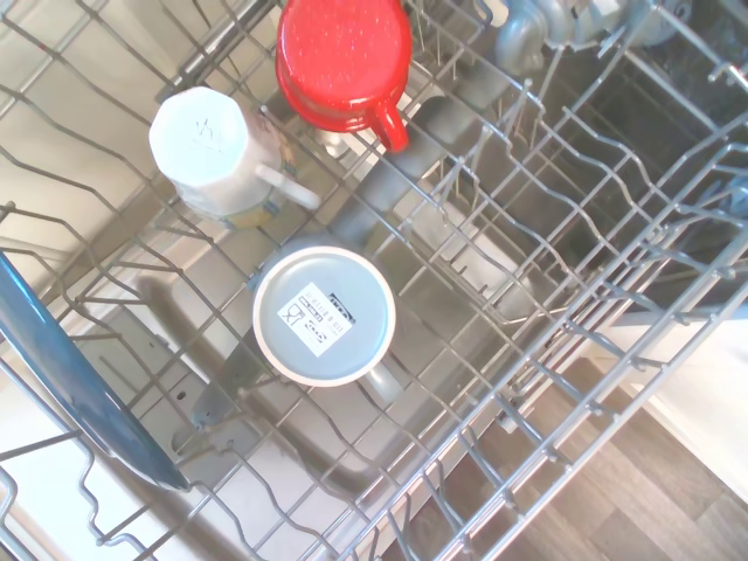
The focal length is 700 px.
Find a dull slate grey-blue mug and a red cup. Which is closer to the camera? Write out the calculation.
Dull slate grey-blue mug: pixel (326, 318), depth ≈ 37.5 cm
Red cup: pixel (345, 56), depth ≈ 44.7 cm
Depths: 37.5 < 44.7
Closer to the camera: dull slate grey-blue mug
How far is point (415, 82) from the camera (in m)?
0.517
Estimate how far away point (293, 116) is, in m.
0.507
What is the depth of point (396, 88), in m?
0.459
